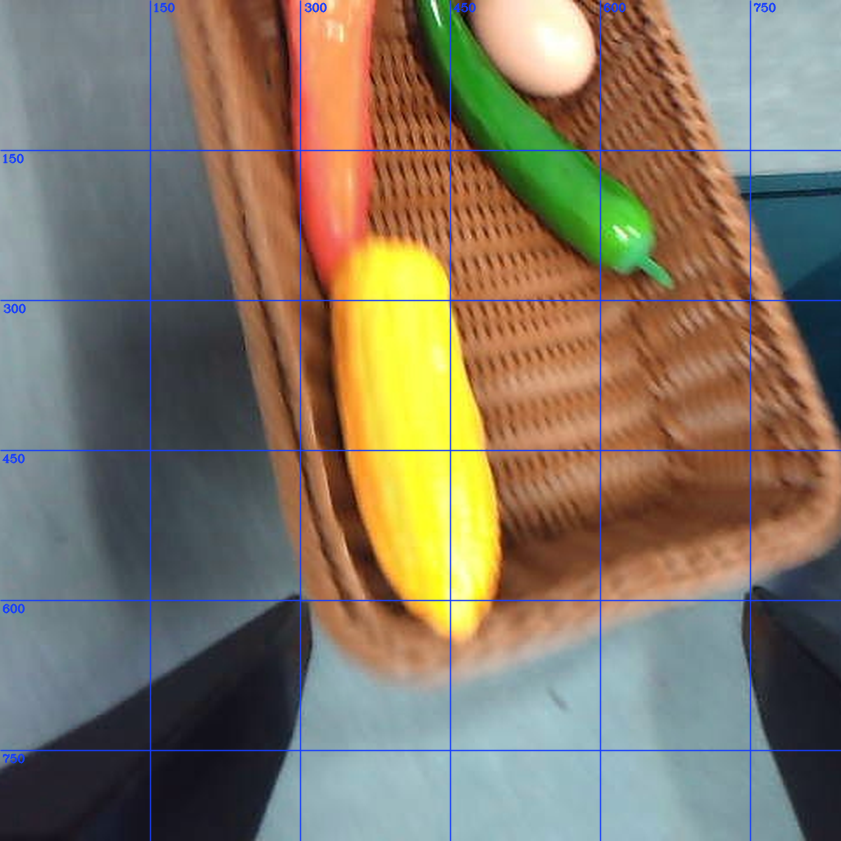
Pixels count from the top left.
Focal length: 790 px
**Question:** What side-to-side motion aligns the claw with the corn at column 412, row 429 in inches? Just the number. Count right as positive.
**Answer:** -1.5

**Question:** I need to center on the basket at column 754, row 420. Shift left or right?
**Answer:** right

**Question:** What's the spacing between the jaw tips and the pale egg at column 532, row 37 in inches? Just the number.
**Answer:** 11.5

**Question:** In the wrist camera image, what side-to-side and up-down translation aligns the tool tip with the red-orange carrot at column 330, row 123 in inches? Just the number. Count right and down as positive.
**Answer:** -2.9, -2.8

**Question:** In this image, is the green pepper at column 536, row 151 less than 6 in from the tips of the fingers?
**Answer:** no

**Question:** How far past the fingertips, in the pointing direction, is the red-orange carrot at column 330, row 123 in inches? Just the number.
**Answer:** 8.2

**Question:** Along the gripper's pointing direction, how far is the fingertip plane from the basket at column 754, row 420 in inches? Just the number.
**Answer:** 7.7

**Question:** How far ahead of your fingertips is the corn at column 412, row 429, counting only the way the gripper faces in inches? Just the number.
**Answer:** 4.9

